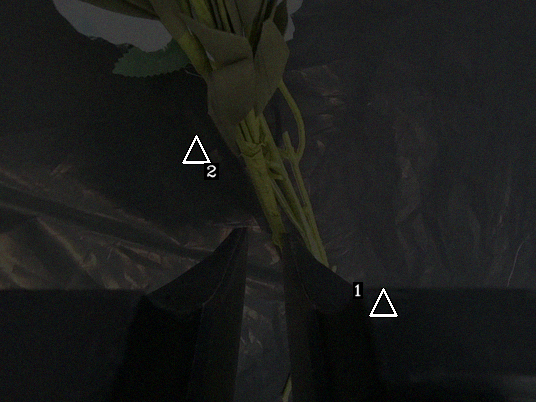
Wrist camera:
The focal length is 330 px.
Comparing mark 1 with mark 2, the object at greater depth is mark 2.
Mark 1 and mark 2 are 13cm apart.
